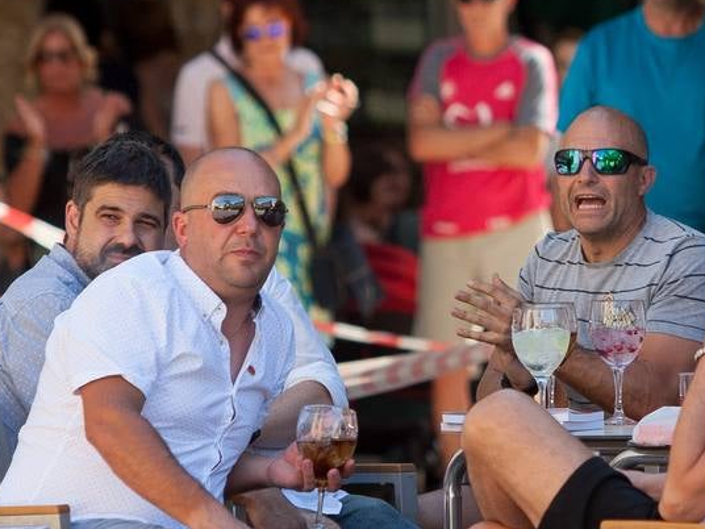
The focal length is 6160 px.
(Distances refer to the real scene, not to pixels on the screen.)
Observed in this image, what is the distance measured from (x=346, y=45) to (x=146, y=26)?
5.54m

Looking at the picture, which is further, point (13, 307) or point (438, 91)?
point (438, 91)

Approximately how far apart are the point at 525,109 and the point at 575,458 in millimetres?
13384

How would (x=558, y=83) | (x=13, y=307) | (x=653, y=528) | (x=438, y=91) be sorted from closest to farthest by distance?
(x=653, y=528)
(x=13, y=307)
(x=438, y=91)
(x=558, y=83)

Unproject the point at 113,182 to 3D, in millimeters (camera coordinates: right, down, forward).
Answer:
(-504, -174, 13038)

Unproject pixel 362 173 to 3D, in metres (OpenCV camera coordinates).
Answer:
(0.04, -0.41, 27.94)

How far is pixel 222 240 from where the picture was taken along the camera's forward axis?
11.8 meters

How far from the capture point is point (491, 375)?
45.0 feet

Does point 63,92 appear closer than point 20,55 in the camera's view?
Yes

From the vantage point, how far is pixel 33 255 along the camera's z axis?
2530 cm

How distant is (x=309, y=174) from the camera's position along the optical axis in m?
24.3

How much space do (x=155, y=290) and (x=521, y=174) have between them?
42.6 ft

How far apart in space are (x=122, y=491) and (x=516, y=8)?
25.3 metres

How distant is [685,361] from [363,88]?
2173 cm

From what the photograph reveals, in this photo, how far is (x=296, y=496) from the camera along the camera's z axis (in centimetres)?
1262

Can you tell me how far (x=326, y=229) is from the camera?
24.8m

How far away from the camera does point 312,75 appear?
2478cm

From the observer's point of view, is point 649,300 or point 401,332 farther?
point 401,332

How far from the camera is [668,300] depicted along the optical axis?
1397 cm

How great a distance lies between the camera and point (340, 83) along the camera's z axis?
953 inches

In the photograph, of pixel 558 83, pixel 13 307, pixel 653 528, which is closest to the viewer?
pixel 653 528

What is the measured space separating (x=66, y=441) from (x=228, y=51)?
500 inches

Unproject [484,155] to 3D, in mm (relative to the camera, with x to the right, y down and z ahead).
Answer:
(519, -426, 24195)
